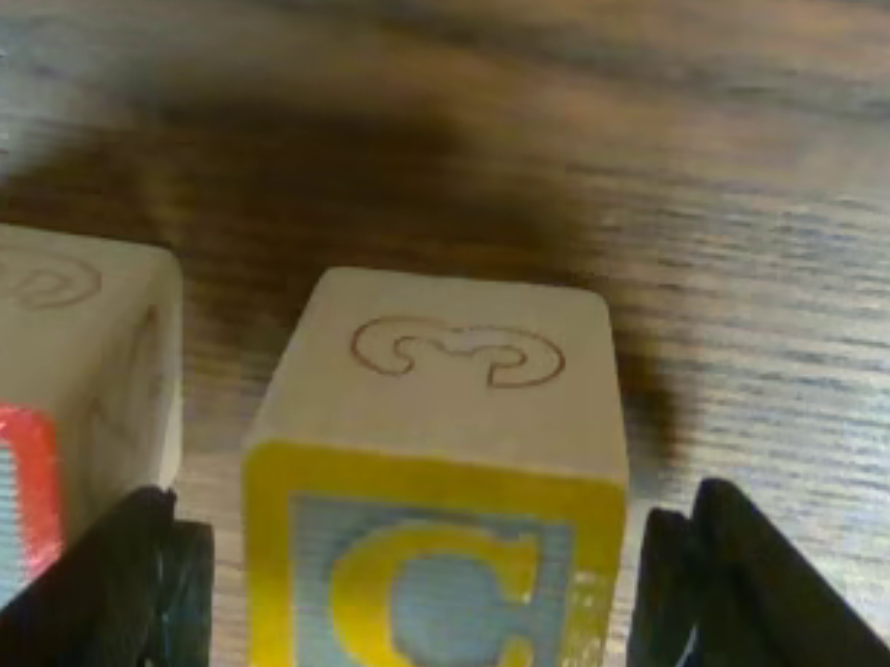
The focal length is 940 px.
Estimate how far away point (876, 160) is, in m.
0.086
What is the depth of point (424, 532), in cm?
7.3
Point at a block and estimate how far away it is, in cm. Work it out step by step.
Position in the image: (433, 448)
Edges: (244, 494), (624, 494)
Size in pixels = 624 - 244 = 380 px
Physical size: about 2.9 cm
Distance from the camera = focal length * physical size / size in pixels = 940 * 2.9 / 380 = 7.2 cm
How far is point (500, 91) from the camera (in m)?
0.089
